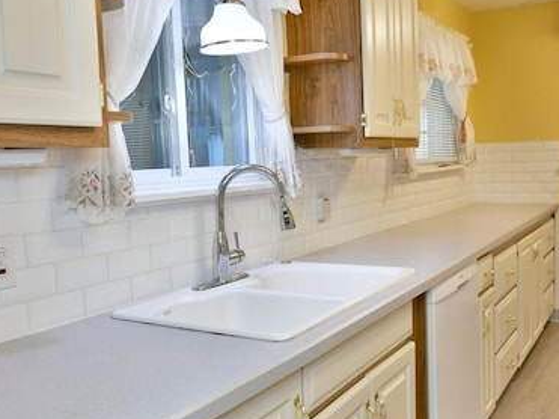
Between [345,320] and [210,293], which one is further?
[210,293]

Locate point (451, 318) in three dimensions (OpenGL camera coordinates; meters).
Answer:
(0.61, -0.39, -2.03)

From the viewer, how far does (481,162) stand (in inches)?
174

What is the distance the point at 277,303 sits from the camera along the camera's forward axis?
1.75 metres

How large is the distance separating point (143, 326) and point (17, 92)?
24.9 inches

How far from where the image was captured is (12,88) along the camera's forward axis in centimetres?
106

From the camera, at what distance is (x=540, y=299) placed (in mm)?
3517

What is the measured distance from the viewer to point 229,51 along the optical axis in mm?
1797

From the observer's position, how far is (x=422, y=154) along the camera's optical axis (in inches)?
144

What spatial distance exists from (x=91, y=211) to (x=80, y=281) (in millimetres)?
185

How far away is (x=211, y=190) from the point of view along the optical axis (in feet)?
6.20

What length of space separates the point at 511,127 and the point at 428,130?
0.96 meters

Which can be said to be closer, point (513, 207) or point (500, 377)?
point (500, 377)

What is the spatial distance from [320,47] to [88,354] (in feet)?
4.93

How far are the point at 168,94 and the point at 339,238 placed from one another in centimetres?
105

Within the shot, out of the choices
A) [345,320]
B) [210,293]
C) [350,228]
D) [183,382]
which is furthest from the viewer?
[350,228]

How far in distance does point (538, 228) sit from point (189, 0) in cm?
258

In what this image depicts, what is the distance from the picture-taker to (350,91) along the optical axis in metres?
2.23

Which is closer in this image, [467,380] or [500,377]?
[467,380]

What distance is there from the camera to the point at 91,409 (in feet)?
3.25

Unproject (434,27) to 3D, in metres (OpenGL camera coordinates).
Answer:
(0.94, 1.10, -3.44)

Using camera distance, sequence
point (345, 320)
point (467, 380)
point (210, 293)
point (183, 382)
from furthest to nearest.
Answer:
1. point (467, 380)
2. point (210, 293)
3. point (345, 320)
4. point (183, 382)

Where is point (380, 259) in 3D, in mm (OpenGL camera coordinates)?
(380, -189, -2148)
